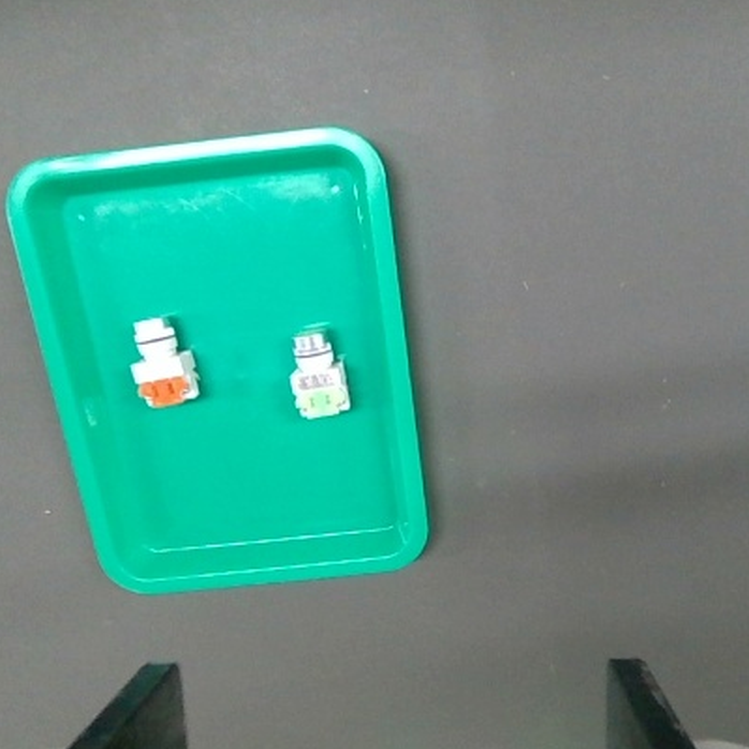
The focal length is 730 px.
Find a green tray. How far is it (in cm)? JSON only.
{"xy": [248, 240], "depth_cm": 53.2}
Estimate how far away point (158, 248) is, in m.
0.53
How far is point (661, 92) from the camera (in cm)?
50.5
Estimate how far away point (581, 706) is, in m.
0.65
